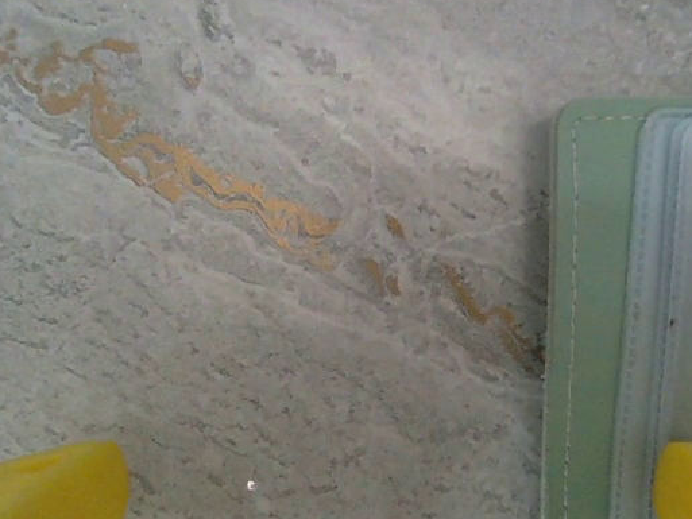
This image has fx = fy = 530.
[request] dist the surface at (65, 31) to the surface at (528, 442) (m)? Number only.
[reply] 0.115
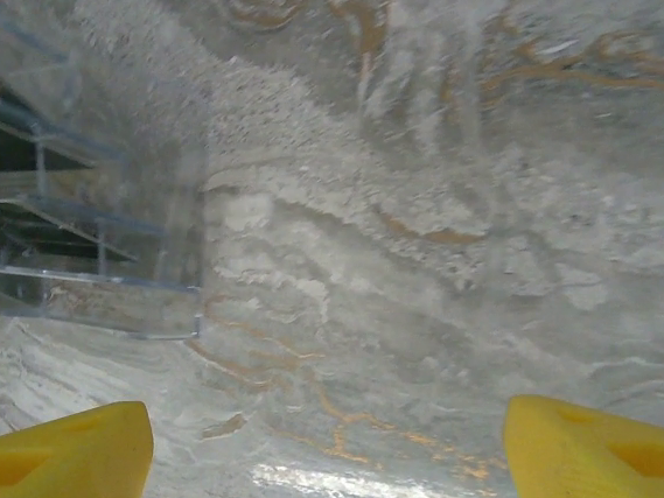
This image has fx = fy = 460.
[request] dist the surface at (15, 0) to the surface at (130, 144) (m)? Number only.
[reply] 0.119
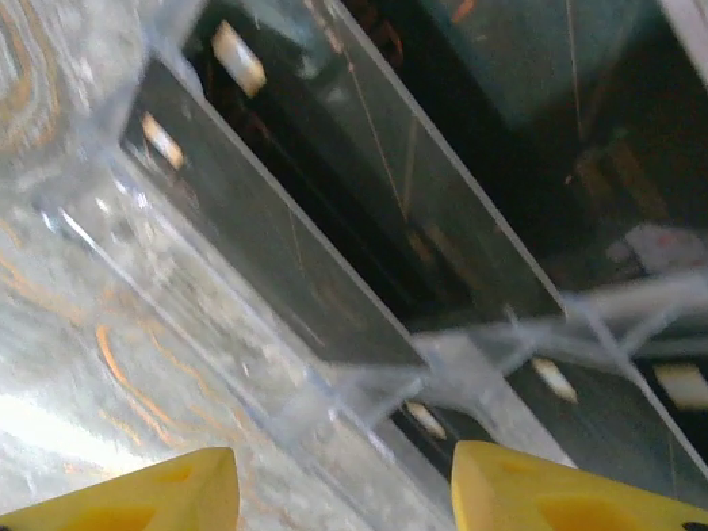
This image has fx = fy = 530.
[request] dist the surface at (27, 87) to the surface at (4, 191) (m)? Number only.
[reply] 0.032
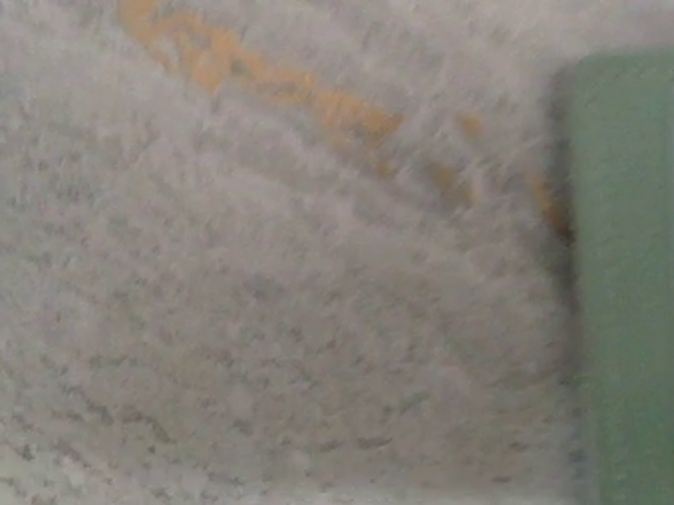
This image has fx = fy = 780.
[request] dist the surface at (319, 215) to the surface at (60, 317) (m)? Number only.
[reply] 0.046
